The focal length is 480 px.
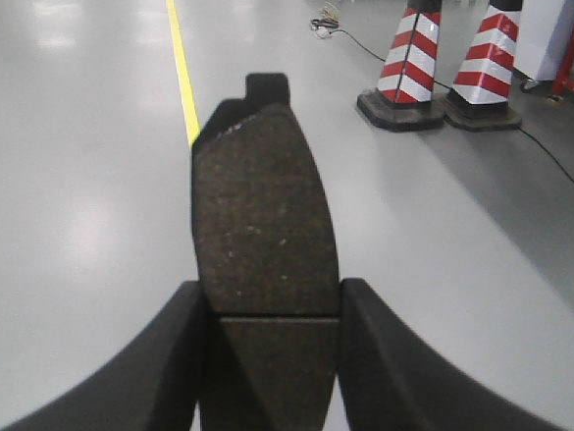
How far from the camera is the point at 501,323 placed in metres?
1.414

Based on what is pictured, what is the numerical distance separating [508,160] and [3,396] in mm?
2008

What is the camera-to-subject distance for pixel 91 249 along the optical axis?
1.503 metres

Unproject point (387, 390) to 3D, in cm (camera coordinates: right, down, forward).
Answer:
(1.8, 3.1, 8.8)

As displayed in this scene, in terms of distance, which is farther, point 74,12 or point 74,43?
point 74,12

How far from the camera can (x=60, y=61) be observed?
8.588 ft

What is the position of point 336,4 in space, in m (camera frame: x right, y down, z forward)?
(0.392, -1.691, 3.813)

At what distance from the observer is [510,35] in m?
2.177

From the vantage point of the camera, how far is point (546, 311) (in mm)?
1461

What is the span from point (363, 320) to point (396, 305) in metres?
1.380

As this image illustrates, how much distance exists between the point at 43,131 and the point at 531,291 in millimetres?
1956

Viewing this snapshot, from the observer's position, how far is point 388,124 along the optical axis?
223.8 cm

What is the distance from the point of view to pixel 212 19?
3.351 meters

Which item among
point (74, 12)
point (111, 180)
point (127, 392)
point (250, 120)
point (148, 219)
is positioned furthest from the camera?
point (74, 12)

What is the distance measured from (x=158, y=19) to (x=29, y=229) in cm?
221.4

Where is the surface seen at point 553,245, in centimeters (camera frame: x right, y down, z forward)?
(91.3, 10.3, 169.8)

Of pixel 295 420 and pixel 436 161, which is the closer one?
pixel 295 420

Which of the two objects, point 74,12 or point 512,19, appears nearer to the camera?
point 512,19

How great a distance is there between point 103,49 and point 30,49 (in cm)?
40.4

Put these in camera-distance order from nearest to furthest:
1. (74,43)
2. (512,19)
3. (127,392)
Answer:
(127,392)
(512,19)
(74,43)

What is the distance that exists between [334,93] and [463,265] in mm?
1276

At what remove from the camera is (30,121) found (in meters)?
2.095

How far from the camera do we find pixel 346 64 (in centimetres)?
285.9
